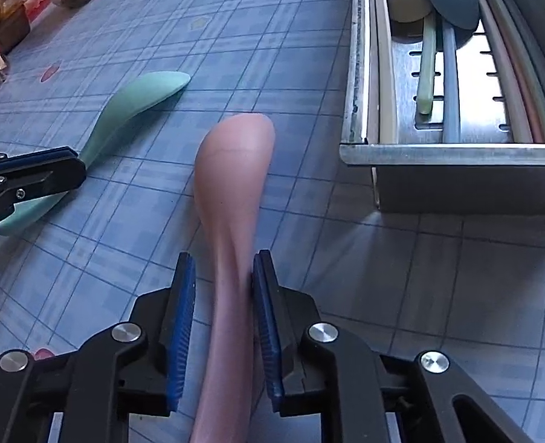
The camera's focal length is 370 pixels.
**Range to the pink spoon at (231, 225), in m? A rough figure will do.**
0.13m

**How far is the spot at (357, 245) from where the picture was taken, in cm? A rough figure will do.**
13cm

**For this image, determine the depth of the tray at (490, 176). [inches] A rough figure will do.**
4in

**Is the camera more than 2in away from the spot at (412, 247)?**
yep

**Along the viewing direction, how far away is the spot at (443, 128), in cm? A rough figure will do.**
14cm

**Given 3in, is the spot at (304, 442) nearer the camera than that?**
nope

